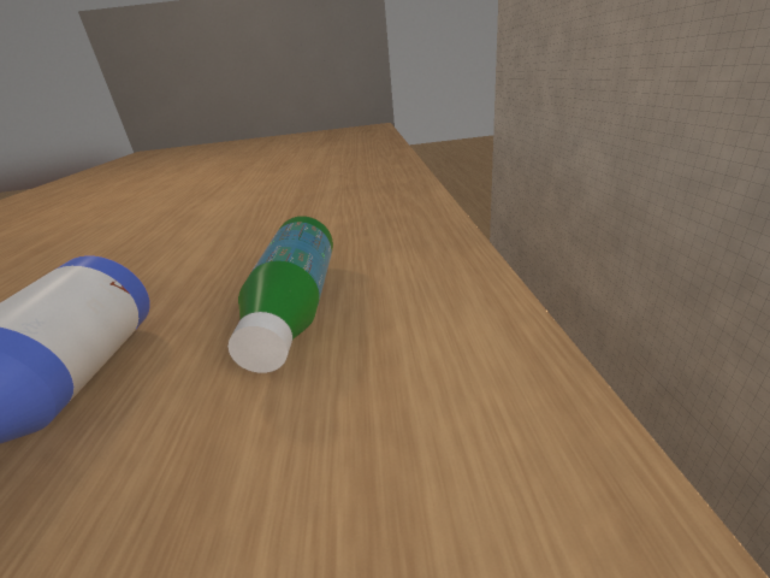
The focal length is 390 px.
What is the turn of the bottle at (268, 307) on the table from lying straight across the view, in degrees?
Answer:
around 89°
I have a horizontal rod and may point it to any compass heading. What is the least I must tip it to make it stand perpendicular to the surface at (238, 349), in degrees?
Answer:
around 0°
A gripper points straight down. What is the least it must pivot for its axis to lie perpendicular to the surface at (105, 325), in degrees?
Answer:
around 86°
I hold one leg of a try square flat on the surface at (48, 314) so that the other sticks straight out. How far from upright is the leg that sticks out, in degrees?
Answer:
around 41°
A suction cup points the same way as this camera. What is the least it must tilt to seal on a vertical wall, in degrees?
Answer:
around 29°
